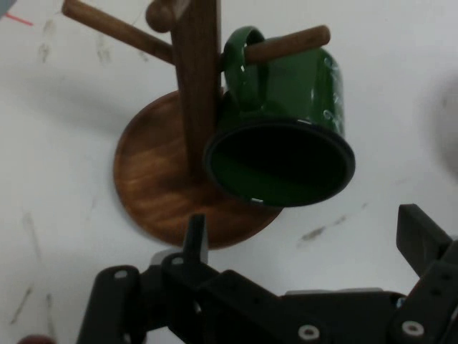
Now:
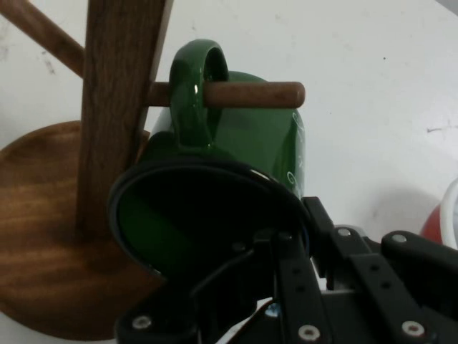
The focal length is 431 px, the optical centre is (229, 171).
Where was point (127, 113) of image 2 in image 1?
[208, 82]
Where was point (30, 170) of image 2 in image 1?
[148, 138]
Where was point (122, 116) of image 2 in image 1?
[205, 85]
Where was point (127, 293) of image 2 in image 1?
[237, 212]
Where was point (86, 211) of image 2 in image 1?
[195, 159]
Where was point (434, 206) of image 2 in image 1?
out of view
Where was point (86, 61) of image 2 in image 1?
[174, 54]
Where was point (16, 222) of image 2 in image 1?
[149, 177]
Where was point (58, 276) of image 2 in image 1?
[187, 209]
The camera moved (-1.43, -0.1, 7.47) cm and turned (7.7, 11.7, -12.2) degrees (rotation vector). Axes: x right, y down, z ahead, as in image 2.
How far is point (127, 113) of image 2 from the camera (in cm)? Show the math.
Match in image 1: (208, 82)
Lens distortion: small
Corrected for the turn = (208, 82) rotated by (-7.7, -11.7, 12.2) degrees = (133, 127)
Parallax in y = 127 − 113 = 14 px
Pixels from centre = 127 − 171 = -44 px
Depth = (focal length × move down − pixels from centre × move ahead) / parallax = (431 × (-0.1) − (-44) × 7.47) / 14 = (-43.1 − (-328.68)) / 14 = 285.58 / 14 = 20.4 cm
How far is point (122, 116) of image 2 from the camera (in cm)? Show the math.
Match in image 1: (205, 85)
Lens distortion: small
Corrected for the turn = (205, 85) rotated by (-7.7, -11.7, 12.2) degrees = (129, 130)
Parallax in y = 130 − 116 = 14 px
Pixels from centre = 130 − 171 = -41 px
Depth = (focal length × move down − pixels from centre × move ahead) / parallax = (431 × (-0.1) − (-41) × 7.47) / 14 = (-43.1 − (-306.27)) / 14 = 263.17 / 14 = 18.8 cm
